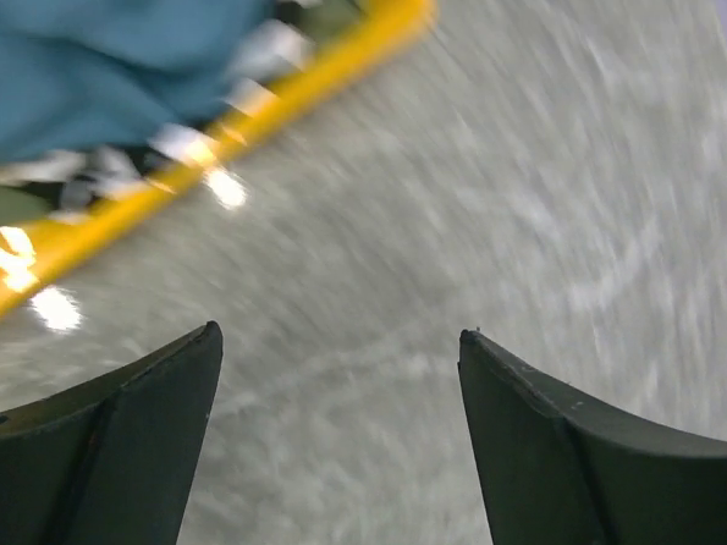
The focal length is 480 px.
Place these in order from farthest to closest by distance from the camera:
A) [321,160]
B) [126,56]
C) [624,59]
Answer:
[624,59] → [321,160] → [126,56]

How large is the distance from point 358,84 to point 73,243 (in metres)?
0.206

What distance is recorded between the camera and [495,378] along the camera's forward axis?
0.112m

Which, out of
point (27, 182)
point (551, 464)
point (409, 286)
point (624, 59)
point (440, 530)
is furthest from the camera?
point (624, 59)

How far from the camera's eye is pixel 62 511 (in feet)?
0.232

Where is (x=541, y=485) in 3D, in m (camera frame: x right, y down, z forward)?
(0.031, 0.037, 0.083)

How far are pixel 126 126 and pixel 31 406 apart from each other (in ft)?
0.657

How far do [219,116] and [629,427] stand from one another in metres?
0.233

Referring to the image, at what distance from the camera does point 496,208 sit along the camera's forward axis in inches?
15.01

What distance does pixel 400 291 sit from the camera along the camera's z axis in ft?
1.161

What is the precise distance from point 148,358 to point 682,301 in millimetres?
520

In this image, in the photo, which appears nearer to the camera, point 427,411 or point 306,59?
point 306,59

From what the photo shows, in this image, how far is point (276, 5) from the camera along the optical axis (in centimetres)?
26.4

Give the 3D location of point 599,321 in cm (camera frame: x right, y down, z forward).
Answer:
(21.5, 4.5, 43.5)

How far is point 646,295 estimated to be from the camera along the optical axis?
0.457 metres

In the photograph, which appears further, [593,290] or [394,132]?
[593,290]

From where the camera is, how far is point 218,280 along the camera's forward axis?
30.4 cm

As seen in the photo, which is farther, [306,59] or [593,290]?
[593,290]

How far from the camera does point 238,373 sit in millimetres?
314

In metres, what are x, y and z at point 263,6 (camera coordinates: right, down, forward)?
(-0.054, -0.143, 0.258)

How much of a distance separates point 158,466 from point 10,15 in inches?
7.87

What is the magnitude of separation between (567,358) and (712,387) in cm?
21.6

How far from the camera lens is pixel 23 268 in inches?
8.38
